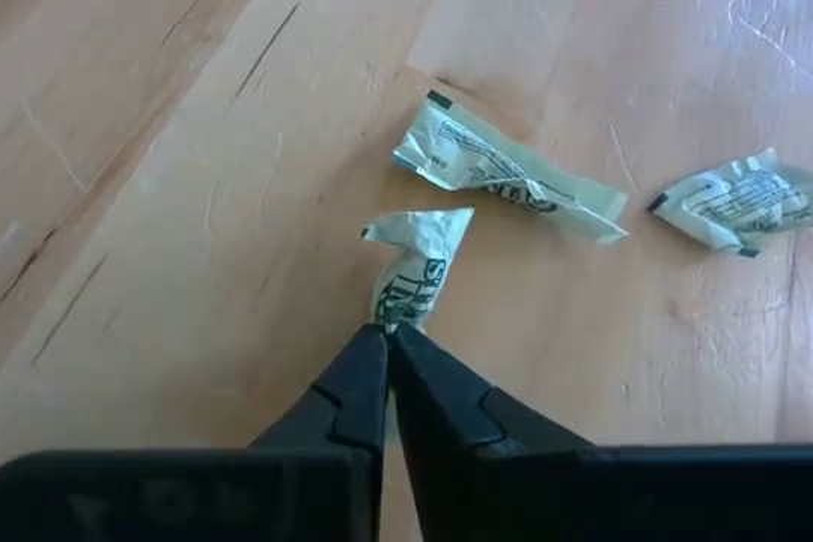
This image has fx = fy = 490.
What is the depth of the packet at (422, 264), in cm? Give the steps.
Physical span ≈ 2.3 cm
Endpoints: (416, 211), (428, 313)
Apparent span = sqrt((428 - 416)^2 + (313 - 211)^2) = 103 px
Depth = focal length * physical span / apparent span = 490 * 2.3 / 103 = 10.9 cm
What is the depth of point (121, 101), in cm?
11.9
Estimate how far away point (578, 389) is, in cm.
12.2
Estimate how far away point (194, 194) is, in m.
0.116
